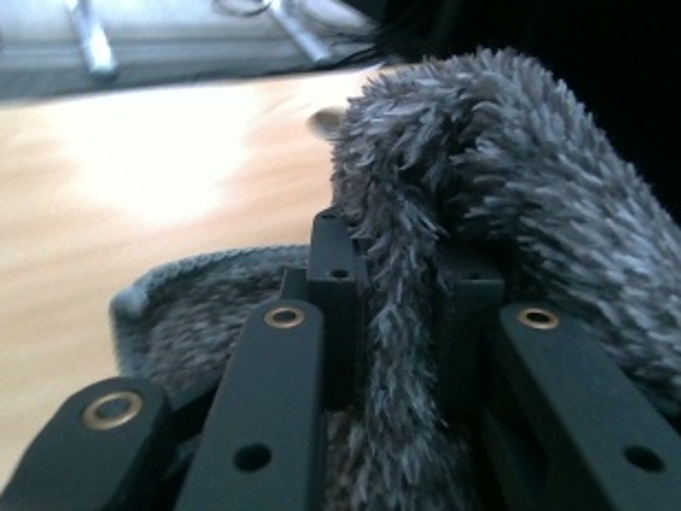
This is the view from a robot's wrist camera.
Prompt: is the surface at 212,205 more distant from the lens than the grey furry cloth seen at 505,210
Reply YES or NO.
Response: YES

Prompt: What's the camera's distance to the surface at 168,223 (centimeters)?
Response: About 33.5 centimeters

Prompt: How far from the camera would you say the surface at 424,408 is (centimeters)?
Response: About 8.4 centimeters

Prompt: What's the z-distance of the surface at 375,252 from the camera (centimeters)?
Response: About 9.3 centimeters

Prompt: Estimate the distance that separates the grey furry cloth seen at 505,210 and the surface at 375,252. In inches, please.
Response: About 1.0 inches

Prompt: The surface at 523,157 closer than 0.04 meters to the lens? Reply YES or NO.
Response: NO

